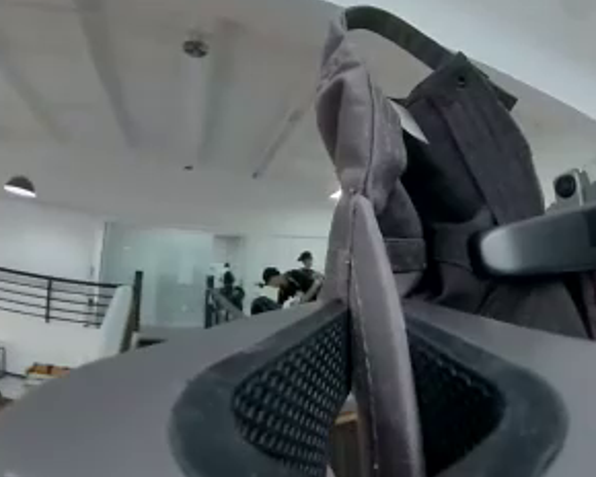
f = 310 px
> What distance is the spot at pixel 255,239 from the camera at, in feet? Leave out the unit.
21.4
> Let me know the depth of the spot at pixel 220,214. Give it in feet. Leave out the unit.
20.2
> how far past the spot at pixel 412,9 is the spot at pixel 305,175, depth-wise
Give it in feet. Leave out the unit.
17.2
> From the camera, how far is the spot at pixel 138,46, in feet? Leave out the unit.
9.0
